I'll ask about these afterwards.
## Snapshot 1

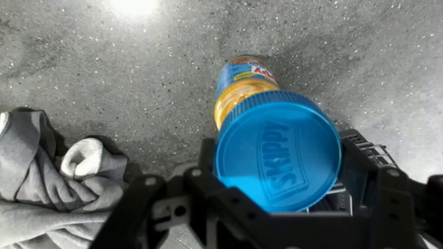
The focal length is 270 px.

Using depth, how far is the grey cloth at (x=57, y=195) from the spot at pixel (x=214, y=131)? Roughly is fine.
0.22 m.
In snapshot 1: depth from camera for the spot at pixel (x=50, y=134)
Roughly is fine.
0.39 m.
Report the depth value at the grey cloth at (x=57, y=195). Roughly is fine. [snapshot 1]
0.36 m.
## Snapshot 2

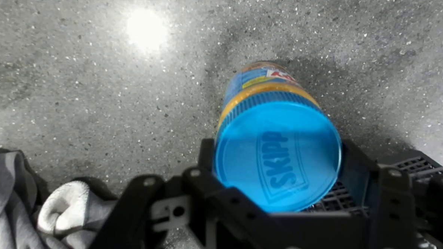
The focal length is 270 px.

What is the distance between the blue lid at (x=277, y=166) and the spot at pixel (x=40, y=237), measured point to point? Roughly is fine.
0.28 m.
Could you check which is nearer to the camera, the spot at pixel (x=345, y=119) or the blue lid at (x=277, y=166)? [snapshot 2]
The blue lid at (x=277, y=166).
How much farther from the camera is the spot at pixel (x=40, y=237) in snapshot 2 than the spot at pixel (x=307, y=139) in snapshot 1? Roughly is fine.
0.14 m.
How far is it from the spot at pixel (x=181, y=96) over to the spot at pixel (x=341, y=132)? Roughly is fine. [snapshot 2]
0.17 m.
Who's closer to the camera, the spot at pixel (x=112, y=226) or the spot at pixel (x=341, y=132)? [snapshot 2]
The spot at pixel (x=112, y=226).
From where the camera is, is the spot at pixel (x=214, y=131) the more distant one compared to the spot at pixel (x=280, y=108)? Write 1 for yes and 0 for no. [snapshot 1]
1
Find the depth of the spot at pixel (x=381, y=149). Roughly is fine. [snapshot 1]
0.33 m.
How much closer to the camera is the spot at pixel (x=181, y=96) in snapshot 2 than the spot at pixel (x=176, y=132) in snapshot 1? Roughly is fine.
0.11 m.
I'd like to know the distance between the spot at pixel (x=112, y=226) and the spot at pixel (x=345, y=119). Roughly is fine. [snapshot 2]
0.26 m.
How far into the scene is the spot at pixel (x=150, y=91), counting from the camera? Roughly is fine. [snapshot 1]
0.37 m.
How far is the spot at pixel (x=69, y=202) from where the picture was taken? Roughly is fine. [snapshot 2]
0.32 m.
